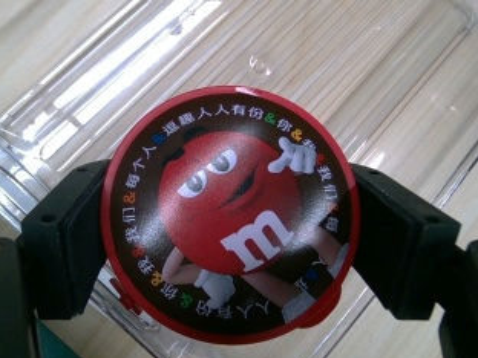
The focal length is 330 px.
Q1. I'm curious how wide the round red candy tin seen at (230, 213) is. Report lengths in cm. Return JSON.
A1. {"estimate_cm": 5.7}

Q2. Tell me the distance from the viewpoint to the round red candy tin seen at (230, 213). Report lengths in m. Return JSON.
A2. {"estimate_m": 0.071}

